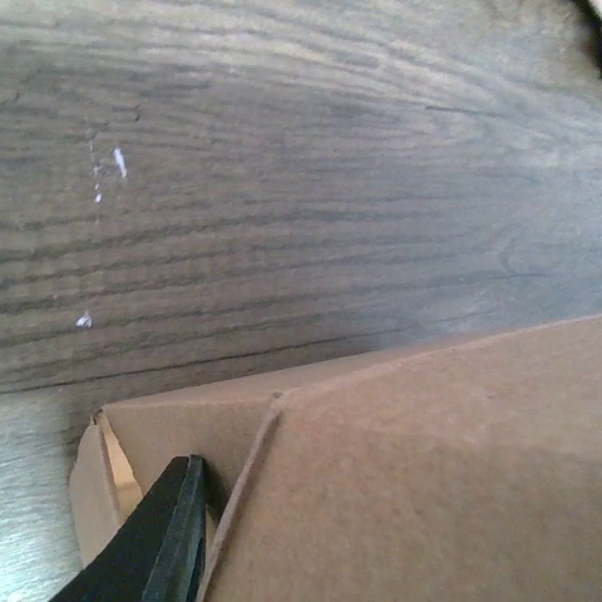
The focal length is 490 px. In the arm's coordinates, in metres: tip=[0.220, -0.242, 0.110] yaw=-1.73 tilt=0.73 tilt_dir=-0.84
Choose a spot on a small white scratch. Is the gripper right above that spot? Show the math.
Small white scratch: at (117, 151)
Spot straight below the gripper: (103, 426)
Offset right in the image ~ 0.003 m
Offset up in the image ~ 0.106 m
Image right, in the arm's axes = (cos(yaw), sin(yaw)) = (cos(-1.73), sin(-1.73)) = (-0.159, -0.987)
Image up, in the arm's axes = (-sin(yaw), cos(yaw)) = (0.987, -0.159)
Move = offset right * image right + offset up * image up = 0.003 * (-0.159, -0.987) + 0.106 * (0.987, -0.159) = (0.104, -0.020) m
New position = tip + move = (0.220, -0.242) + (0.104, -0.020) = (0.324, -0.262) m
Length of the move = sqrt(0.104**2 + (-0.020)**2) = 0.106 m
Lined up (within 0.02 m)? 0.106 >= 0.02, so no
